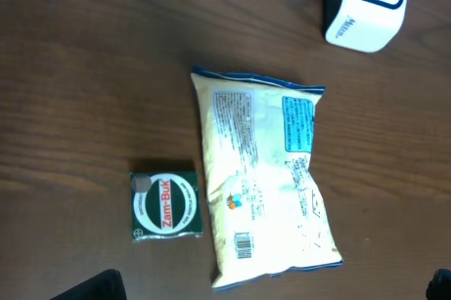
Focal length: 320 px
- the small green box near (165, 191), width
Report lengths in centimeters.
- About 5.9 centimeters.
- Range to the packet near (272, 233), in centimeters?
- About 30.3 centimeters.
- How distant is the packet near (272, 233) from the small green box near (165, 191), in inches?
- About 4.2 inches.
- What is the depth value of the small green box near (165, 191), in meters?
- About 0.295 meters.
